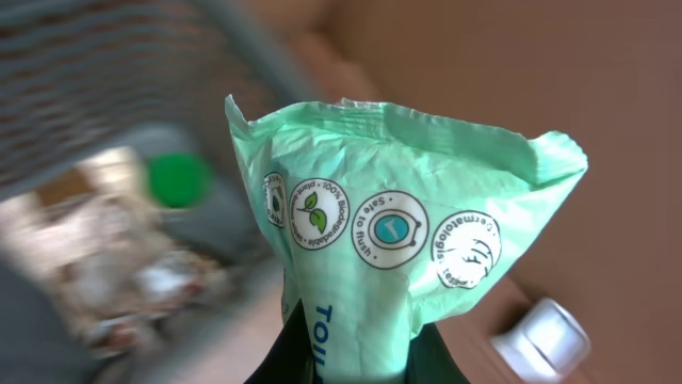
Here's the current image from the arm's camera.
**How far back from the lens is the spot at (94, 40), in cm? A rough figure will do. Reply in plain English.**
From the viewpoint of this photo, the spot at (94, 40) is 30 cm away.

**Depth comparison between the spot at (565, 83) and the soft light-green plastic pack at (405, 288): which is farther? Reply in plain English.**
Of the spot at (565, 83) and the soft light-green plastic pack at (405, 288), the more remote from the camera is the spot at (565, 83).

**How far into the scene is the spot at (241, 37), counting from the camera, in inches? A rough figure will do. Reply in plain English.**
Seen from the camera, the spot at (241, 37) lies at a depth of 12 in.

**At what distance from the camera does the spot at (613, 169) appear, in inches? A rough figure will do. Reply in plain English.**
In this image, the depth of the spot at (613, 169) is roughly 19 in.

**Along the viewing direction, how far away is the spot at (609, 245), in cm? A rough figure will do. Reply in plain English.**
From the lens, the spot at (609, 245) is about 54 cm away.

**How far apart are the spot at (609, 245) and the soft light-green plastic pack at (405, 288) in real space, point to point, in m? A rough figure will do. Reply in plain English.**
The Euclidean distance from the spot at (609, 245) to the soft light-green plastic pack at (405, 288) measures 0.63 m.

